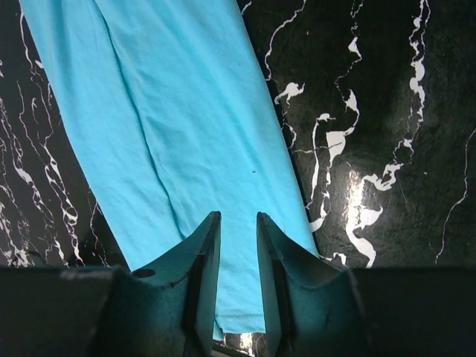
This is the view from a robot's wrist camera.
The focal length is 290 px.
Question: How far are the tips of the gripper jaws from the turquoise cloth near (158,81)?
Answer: roughly 5.7 inches

